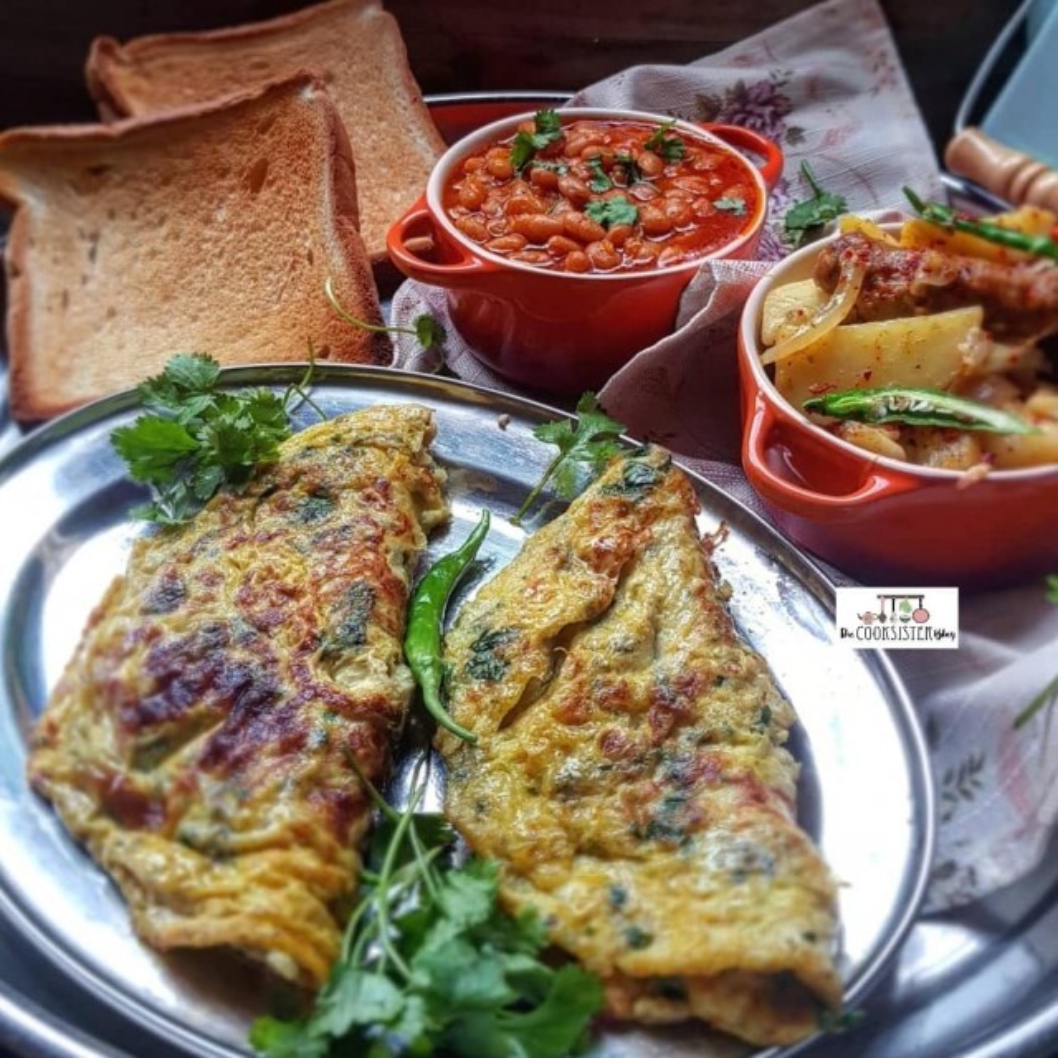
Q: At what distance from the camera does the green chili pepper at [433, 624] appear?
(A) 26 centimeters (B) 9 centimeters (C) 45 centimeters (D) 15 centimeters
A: (C)
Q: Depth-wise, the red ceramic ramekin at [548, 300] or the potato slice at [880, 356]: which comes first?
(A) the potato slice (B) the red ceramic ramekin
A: (A)
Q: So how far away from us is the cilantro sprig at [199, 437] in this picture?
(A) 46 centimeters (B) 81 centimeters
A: (A)
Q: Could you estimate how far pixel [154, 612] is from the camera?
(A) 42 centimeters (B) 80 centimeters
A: (A)
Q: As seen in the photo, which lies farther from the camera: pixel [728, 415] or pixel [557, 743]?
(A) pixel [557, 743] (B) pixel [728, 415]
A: (B)
